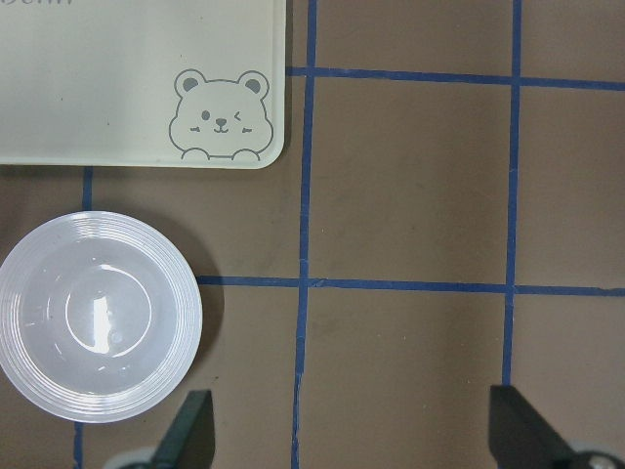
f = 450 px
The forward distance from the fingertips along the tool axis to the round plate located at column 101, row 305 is 34.1 centimeters.
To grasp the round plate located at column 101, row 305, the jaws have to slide left.
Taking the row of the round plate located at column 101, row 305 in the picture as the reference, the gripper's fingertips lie below it.
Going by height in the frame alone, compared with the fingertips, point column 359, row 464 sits lower.
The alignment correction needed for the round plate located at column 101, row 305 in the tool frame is 25.1 centimeters to the left and 5.3 centimeters down.
